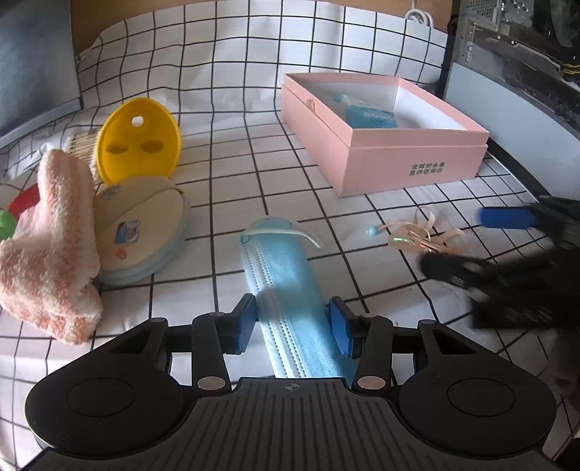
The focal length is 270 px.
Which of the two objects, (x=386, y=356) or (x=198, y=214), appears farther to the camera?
(x=198, y=214)

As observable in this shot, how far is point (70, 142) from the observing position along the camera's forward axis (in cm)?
25.7

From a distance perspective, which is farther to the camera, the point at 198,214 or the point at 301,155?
the point at 301,155

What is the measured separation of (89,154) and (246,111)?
0.226 m

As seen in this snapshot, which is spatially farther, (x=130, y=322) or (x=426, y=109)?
(x=426, y=109)

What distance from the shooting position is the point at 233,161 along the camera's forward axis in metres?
0.281

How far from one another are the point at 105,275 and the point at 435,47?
0.522 metres

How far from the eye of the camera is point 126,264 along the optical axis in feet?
0.507

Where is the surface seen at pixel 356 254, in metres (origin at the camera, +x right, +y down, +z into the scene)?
(0.046, 0.010, 0.197)

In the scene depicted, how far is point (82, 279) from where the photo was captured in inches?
4.49

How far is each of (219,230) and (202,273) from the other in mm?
42

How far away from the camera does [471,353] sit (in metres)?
0.065

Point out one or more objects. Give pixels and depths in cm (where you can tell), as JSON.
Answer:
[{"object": "pink towel", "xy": [51, 246]}, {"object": "dark computer case", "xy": [515, 73]}, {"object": "round beige pouch", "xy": [141, 228], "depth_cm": 16.8}]

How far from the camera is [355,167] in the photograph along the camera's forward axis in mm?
220

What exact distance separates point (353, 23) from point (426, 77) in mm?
155

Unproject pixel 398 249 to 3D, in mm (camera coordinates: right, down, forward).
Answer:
(82, 7, 202)

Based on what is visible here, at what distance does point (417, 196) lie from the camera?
9.78 inches

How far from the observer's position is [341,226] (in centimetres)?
21.7
